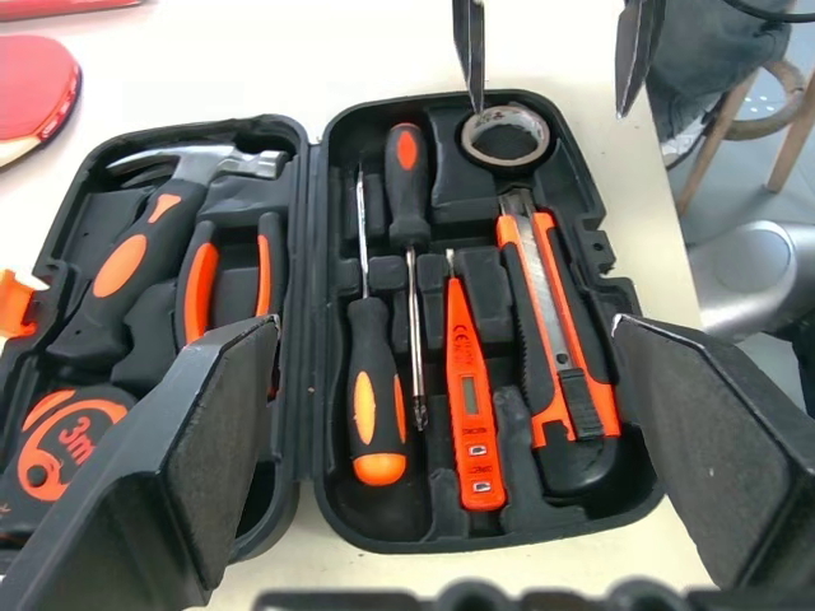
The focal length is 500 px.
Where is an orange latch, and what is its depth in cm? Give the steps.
Pixel: (14, 306)
Edge pixels: (18, 279), (18, 337)
Size in the image = 337 − 279 = 58 px
True size ≈ 2.8 cm
Depth = focal length × true size / size in the image = 500 × 2.8 / 58 = 24.1 cm
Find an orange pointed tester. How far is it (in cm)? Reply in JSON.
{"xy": [470, 406], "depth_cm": 20.2}
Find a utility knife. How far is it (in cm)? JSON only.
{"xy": [560, 371], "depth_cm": 21.0}
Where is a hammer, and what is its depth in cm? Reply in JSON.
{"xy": [141, 248], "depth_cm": 24.2}
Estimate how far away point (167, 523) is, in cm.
6.1
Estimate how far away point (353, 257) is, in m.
0.25
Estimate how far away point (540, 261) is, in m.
0.24
